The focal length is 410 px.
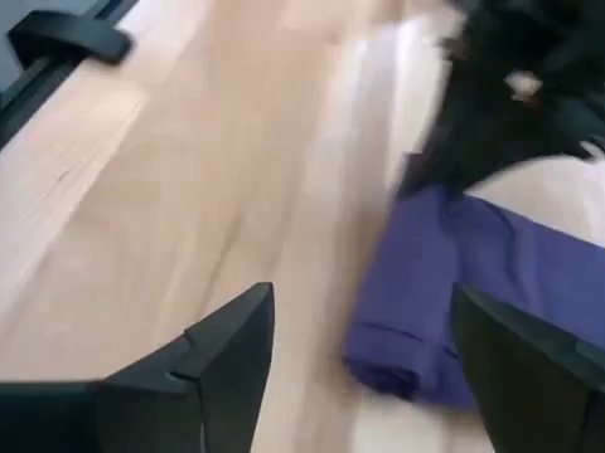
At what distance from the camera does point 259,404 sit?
0.092 metres

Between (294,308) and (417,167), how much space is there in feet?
0.310

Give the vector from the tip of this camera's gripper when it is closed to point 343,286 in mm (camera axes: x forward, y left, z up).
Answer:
(85, -4, -9)

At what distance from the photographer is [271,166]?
224 millimetres

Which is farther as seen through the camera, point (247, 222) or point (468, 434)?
point (247, 222)

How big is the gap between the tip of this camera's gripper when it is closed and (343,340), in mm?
77

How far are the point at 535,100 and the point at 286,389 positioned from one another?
15.6 centimetres

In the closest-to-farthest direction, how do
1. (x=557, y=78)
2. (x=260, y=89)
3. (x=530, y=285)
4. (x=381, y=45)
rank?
1. (x=557, y=78)
2. (x=530, y=285)
3. (x=260, y=89)
4. (x=381, y=45)

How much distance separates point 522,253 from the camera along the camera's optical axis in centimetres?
20.8

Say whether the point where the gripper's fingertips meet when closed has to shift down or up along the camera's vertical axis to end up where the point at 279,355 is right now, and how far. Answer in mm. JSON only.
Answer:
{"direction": "down", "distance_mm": 34}

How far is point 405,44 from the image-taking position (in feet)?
1.046

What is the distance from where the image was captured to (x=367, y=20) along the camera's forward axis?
325mm

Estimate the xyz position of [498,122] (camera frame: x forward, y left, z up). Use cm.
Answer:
(17.9, -8.8, 4.6)

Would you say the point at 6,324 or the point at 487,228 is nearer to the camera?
the point at 6,324

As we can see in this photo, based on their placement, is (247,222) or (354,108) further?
(354,108)

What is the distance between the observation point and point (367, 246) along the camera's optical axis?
20.9cm

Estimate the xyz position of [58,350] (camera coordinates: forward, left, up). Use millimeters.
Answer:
(154, 90, -46)

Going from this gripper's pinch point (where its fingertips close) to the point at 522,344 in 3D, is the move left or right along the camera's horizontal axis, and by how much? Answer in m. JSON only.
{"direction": "right", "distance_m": 0.023}

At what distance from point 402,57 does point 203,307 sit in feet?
0.792

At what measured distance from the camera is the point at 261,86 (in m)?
0.256

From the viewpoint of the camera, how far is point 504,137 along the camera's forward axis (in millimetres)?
183

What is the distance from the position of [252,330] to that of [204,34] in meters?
0.245

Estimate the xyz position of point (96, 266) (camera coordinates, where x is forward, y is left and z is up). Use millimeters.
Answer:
(174, 86, -17)

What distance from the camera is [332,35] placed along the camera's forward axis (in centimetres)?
30.2

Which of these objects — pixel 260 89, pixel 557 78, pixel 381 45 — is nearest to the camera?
pixel 557 78

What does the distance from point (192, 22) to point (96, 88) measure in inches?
3.44

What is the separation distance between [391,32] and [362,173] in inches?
6.20
